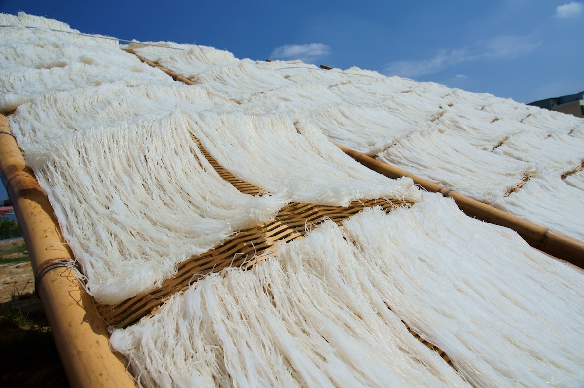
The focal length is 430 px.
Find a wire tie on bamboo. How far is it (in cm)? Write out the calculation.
Position in the image: (51, 267)
Edges: (34, 276), (71, 260)
Size in pixels = sqrt((71 - 34)^2 + (276 - 260)^2) = 40 px
Real size: about 8.0 cm
Depth = focal length * real size / size in pixels = 430 * 8.0 / 40 = 86.0 cm
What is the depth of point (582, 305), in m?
1.000
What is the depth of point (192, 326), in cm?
77.4
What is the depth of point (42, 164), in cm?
109.7
